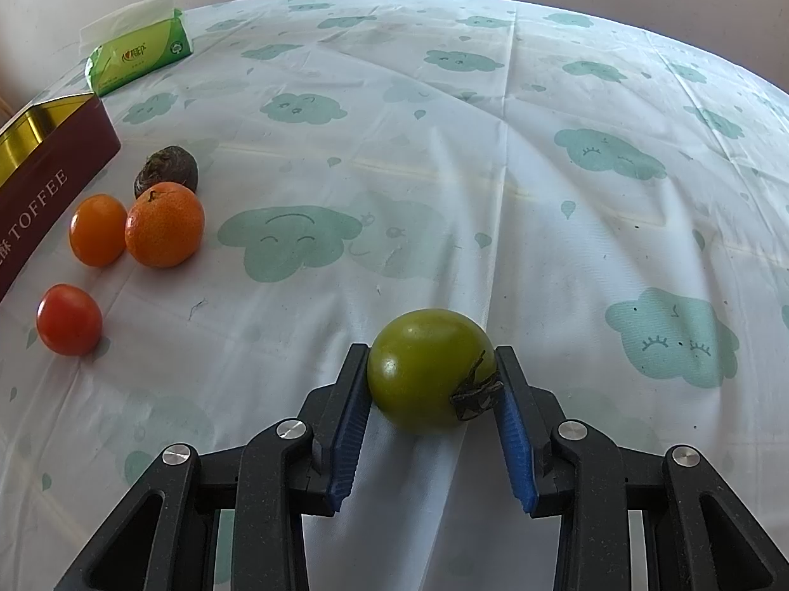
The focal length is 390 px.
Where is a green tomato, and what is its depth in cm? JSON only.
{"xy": [427, 365], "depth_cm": 9.8}
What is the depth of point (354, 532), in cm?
9.2
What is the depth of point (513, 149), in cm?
20.7
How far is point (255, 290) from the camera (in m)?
0.148
